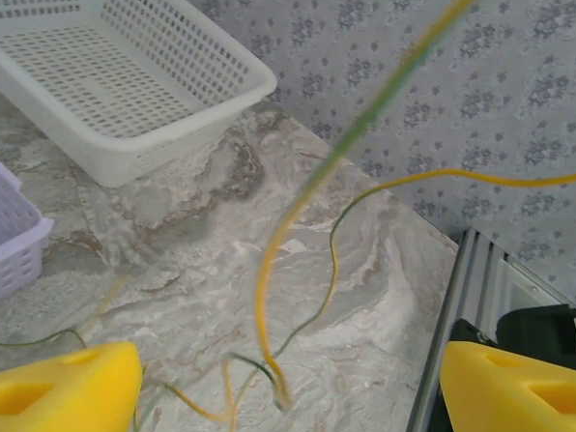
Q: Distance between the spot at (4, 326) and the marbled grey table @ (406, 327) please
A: I get 40.1 cm.
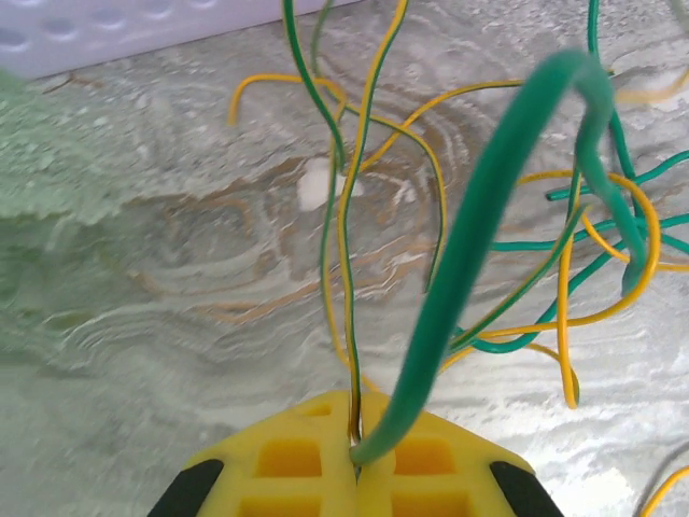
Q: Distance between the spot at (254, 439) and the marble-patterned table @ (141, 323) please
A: I get 8.3 cm.
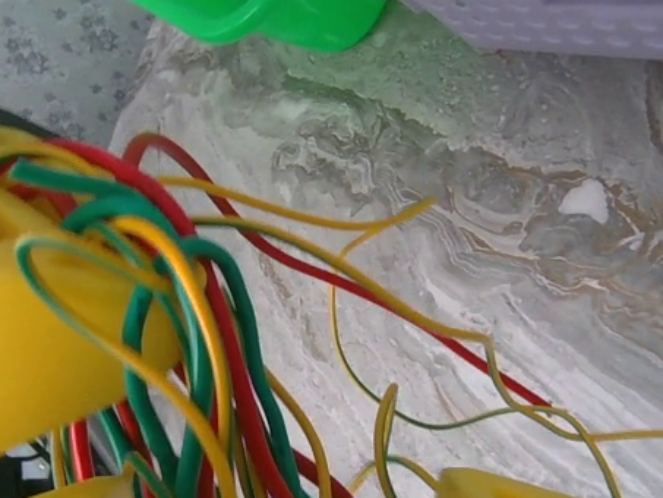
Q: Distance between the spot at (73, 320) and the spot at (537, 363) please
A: I get 22.6 cm.
